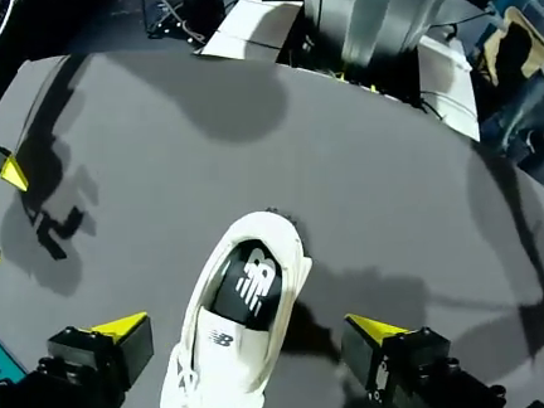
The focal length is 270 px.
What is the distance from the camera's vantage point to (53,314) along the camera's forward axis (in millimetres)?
264

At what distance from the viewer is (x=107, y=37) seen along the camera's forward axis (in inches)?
56.22

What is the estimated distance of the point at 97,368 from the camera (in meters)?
0.06

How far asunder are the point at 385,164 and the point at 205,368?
0.991ft

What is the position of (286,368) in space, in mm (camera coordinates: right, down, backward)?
(18, 180, -254)

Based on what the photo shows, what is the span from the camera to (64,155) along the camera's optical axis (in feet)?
1.08

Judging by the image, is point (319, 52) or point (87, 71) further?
point (319, 52)

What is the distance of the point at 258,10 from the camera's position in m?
0.70

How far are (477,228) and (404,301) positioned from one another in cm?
15.8

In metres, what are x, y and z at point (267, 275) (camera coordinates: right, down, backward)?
(-0.004, 0.066, -0.242)

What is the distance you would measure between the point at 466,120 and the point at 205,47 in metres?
0.77

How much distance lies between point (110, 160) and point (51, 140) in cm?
17.0

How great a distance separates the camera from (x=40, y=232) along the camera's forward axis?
0.30m

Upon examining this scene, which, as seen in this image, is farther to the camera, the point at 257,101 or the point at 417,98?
the point at 417,98

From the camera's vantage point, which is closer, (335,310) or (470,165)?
(335,310)

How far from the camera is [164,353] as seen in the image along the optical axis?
0.844ft

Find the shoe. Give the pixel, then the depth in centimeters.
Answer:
(237, 339), 19.2 centimeters

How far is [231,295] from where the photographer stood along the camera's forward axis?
241 mm
